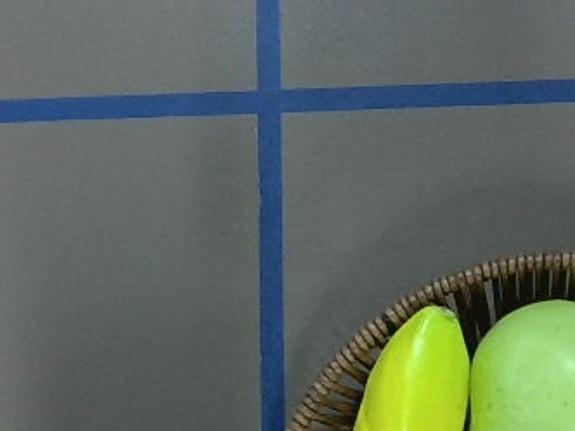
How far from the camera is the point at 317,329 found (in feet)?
1.108

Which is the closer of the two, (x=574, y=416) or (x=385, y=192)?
(x=574, y=416)

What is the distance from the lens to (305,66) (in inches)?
13.65

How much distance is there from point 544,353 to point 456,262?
84 mm

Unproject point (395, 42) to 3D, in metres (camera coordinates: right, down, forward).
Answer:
(0.047, -0.075, 0.344)

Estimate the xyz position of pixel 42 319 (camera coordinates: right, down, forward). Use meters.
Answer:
(-0.104, 0.044, 0.349)

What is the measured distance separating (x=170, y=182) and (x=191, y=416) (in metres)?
0.100

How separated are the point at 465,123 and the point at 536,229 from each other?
54 mm

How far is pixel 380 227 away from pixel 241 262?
6.1 cm

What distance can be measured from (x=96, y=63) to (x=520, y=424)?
231 millimetres

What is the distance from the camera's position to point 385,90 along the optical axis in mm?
343

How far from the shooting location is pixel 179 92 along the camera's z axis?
351 mm

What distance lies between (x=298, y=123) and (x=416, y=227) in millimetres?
68

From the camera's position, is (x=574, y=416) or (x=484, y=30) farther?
(x=484, y=30)

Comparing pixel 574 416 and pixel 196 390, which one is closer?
pixel 574 416

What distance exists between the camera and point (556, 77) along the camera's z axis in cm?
33.6

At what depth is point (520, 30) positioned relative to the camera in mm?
339

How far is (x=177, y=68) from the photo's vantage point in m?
0.352

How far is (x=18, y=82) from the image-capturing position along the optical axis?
35.9cm

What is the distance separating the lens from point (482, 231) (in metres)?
0.334

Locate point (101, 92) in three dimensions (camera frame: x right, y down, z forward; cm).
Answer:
(-8.1, -5.4, 35.5)
